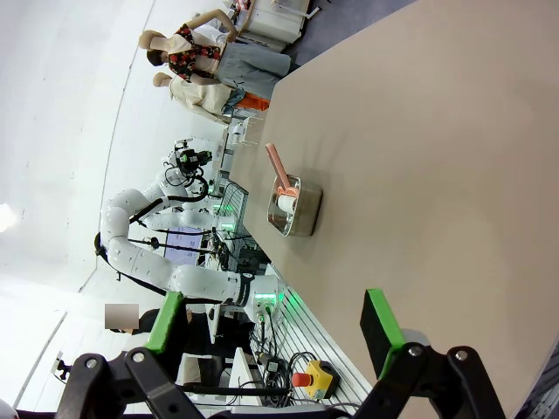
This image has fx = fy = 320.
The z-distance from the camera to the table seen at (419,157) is 39.4 centimeters.
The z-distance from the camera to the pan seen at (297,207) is 62.1 centimeters.
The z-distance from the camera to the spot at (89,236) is 389.9 centimeters.
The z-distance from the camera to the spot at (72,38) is 349.1 centimeters.
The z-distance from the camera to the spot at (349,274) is 50.2 centimeters.
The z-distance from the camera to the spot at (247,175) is 231.2 centimeters.
